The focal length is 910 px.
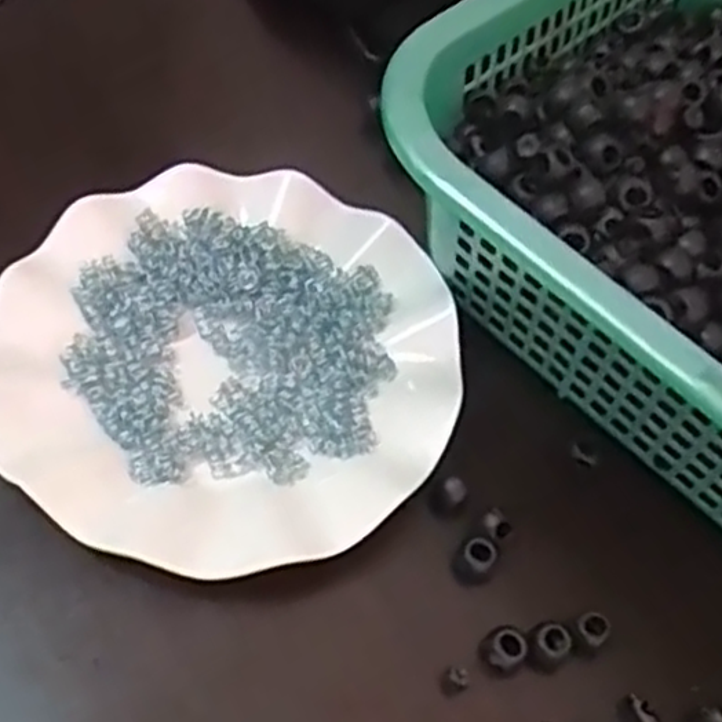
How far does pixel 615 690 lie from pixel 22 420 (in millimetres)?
241

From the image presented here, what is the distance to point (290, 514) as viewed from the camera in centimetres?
33.9

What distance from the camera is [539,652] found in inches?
12.81

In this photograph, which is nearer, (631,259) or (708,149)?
(631,259)

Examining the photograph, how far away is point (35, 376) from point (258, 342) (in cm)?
9.0

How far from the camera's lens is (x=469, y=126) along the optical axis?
14.96 inches

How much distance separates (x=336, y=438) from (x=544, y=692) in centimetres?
12.2

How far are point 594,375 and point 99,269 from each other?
8.15 inches

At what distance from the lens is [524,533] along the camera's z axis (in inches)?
14.15

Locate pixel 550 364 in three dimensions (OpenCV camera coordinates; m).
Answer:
(0.077, 0.002, 0.375)

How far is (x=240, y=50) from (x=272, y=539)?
26.9cm

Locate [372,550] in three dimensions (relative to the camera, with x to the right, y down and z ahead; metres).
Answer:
(0.005, 0.074, 0.353)

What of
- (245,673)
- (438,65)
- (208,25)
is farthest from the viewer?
(208,25)

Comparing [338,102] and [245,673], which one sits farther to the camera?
[338,102]

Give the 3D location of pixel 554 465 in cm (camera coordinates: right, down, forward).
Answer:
(7.9, 4.3, 37.3)

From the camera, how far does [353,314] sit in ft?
1.26

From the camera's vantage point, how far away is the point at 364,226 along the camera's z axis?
0.41 metres

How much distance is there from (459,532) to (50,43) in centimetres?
31.4

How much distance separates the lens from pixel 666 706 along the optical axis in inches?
12.94

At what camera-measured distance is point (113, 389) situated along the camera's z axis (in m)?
0.36

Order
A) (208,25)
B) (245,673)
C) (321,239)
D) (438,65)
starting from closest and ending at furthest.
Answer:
(245,673) → (438,65) → (321,239) → (208,25)

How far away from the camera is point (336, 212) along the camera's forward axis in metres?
0.41

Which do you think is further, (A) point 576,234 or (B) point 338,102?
(B) point 338,102
